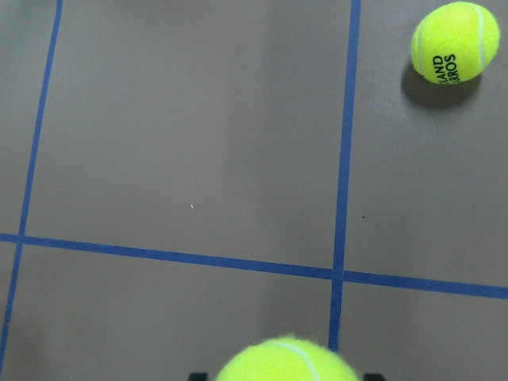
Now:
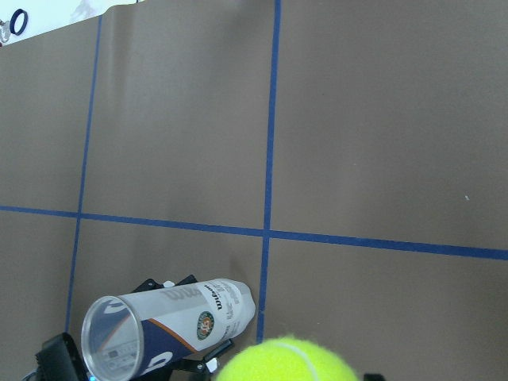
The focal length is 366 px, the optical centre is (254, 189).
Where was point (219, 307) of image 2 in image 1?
out of view
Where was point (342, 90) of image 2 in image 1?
[102, 95]
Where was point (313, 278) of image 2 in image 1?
[57, 285]
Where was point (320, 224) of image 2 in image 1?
[69, 229]
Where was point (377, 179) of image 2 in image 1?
[122, 185]
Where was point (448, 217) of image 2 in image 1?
[175, 224]
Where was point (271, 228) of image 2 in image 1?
[25, 233]
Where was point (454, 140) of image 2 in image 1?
[186, 150]
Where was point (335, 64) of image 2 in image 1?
[99, 69]
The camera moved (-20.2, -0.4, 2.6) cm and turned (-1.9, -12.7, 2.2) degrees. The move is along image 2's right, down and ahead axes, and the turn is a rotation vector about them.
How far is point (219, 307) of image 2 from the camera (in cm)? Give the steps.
Same point in image 1: out of view, so can't triangulate
Depth by eye: about 41.1 cm
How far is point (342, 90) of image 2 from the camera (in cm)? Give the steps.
Same point in image 1: (102, 95)
Lens distortion: small
Corrected for the turn = (102, 95) rotated by (1.9, 12.7, -2.2) degrees = (186, 92)
Shift in x = 186 - 342 = -156 px
Pixels from centre = 186 - 254 = -68 px
Depth = (focal length * move right - pixels from centre * move ahead) / shift = (366 * (-20.2) - (-68) * 2.6) / (-156) = (-7393.2 - (-176.8)) / (-156) = -7216.4 / (-156) = 46.3 cm
